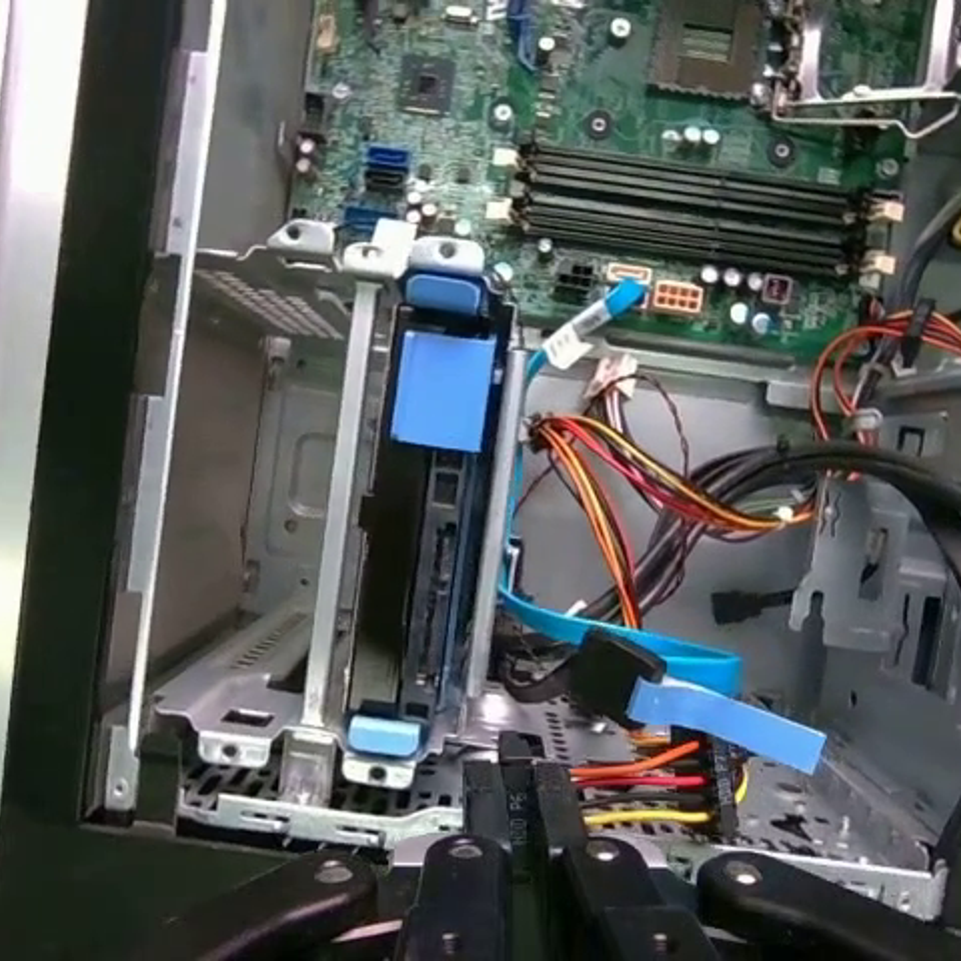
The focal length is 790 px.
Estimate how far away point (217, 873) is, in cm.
17.6
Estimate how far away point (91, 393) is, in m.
0.172
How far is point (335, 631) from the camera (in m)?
0.194
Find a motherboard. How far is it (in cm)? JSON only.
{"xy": [597, 139], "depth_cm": 32.3}
